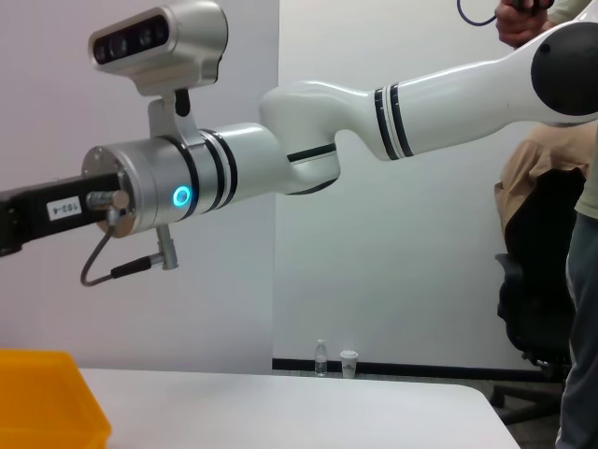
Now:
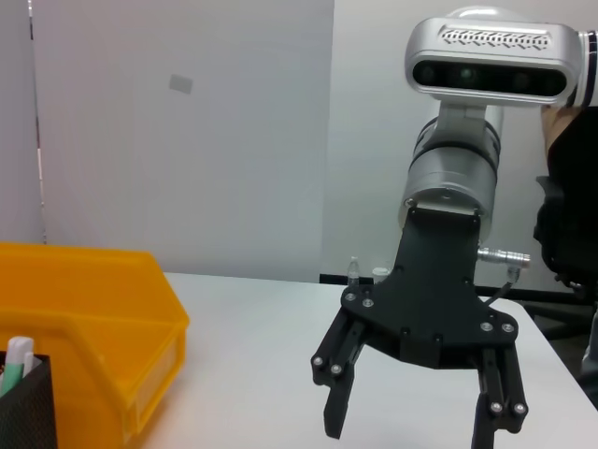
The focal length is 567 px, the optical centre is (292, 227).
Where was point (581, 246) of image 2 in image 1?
[544, 323]
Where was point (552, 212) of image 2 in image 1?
[513, 290]
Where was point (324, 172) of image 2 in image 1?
[273, 256]
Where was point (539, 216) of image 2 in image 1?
[501, 294]
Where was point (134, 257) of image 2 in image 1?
[48, 358]
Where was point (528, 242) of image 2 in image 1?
[491, 319]
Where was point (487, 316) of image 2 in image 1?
moved
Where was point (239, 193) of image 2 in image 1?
[185, 279]
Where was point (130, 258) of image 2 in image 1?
[44, 359]
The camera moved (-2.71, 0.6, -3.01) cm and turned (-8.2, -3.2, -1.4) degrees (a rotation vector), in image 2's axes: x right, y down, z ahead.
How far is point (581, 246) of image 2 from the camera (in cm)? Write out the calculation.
In image 1: (544, 323)
Lens distortion: small
With the camera's turn undone = (544, 323) rotated by (8.2, 3.2, 1.4) degrees = (577, 249)
Disparity in x = 577 - 581 = -4 px, too small to triangulate
Estimated depth: about 211.1 cm
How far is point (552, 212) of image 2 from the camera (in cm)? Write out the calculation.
In image 1: (513, 290)
Lens distortion: small
With the camera's turn undone = (513, 290) rotated by (8.2, 3.2, 1.4) degrees = (548, 215)
Disparity in x = 548 - 552 = -4 px, too small to triangulate
Estimated depth: about 208.7 cm
